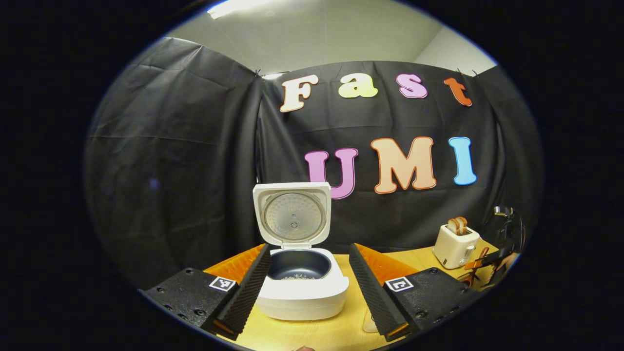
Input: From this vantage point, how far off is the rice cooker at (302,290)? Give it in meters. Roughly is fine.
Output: Close to 0.26 m.
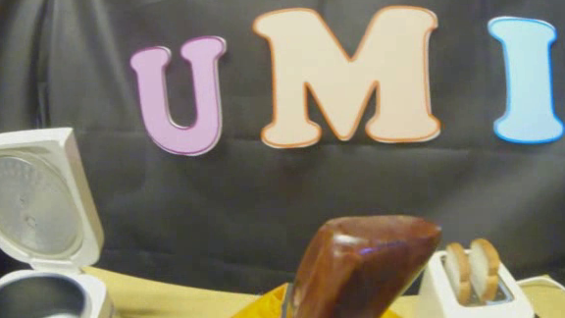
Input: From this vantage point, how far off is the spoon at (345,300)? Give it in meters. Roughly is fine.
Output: Close to 0.07 m.
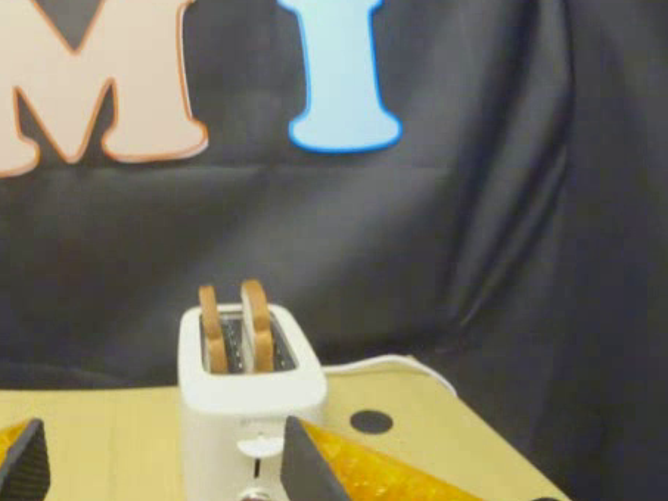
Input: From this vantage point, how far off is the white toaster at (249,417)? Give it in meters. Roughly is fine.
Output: Close to 0.35 m.
